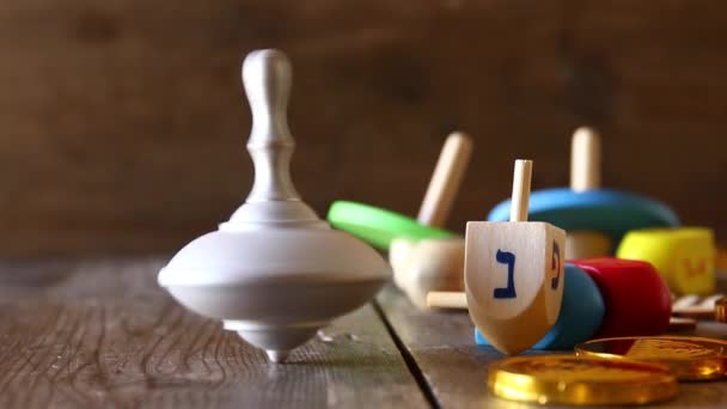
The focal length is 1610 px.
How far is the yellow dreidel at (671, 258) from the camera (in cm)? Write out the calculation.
Edge pixels: (615, 254), (716, 254)
Real span ≈ 3.6 cm
Apparent span = 716 − 615 = 101 px
Distance from the camera = focal length × real span / apparent span = 1610 × 3.6 / 101 = 57.4 cm
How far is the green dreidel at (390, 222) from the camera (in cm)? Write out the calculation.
Edge pixels: (331, 224), (473, 141)
Real span ≈ 5.9 cm
Apparent span = √((473 − 331)² + (224 − 141)²) = 164 px
Distance from the camera = focal length × real span / apparent span = 1610 × 5.9 / 164 = 57.9 cm
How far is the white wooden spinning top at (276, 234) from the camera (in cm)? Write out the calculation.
Edge pixels: (243, 61), (360, 307)
Real span ≈ 6.5 cm
Apparent span = √((360 − 243)² + (307 − 61)²) = 272 px
Distance from the camera = focal length × real span / apparent span = 1610 × 6.5 / 272 = 38.5 cm
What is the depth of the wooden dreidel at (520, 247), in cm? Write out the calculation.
Edge pixels: (518, 160), (510, 354)
Real span ≈ 4.9 cm
Apparent span = √((518 − 510)² + (354 − 160)²) = 194 px
Distance from the camera = focal length × real span / apparent span = 1610 × 4.9 / 194 = 40.7 cm
